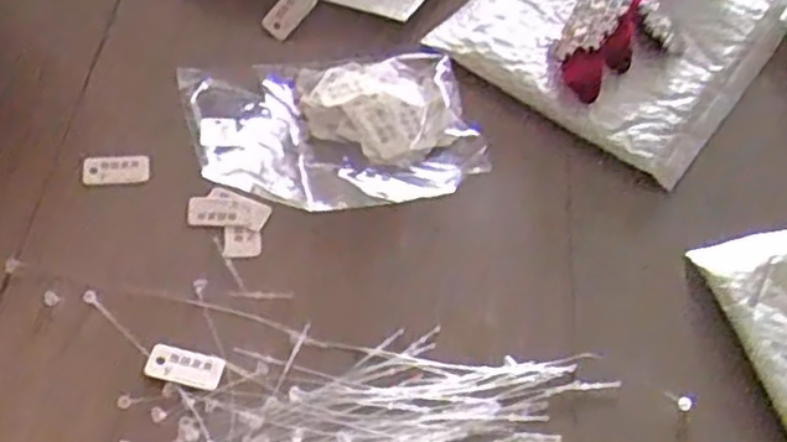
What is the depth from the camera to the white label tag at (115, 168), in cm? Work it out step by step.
Opposite edges: (81, 172), (150, 170)
Physical span across the line of sight ~ 2.7 cm
Span in the image = sqrt((150 - 81)**2 + (172 - 170)**2) = 69 px
Focal length ~ 840 px
Distance = focal length * physical span / span in the image = 840 * 2.7 / 69 = 32.9 cm
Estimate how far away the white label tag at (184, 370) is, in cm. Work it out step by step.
Opposite edges: (147, 359), (222, 377)
Physical span across the line of sight ~ 2.6 cm
Span in the image = sqrt((222 - 147)**2 + (377 - 359)**2) = 77 px
Distance = focal length * physical span / span in the image = 840 * 2.6 / 77 = 28.4 cm
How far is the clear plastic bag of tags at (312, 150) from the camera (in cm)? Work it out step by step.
Opposite edges: (195, 151), (480, 130)
Physical span across the line of sight ~ 11.3 cm
Span in the image = sqrt((480 - 195)**2 + (151 - 130)**2) = 286 px
Distance = focal length * physical span / span in the image = 840 * 11.3 / 286 = 33.2 cm
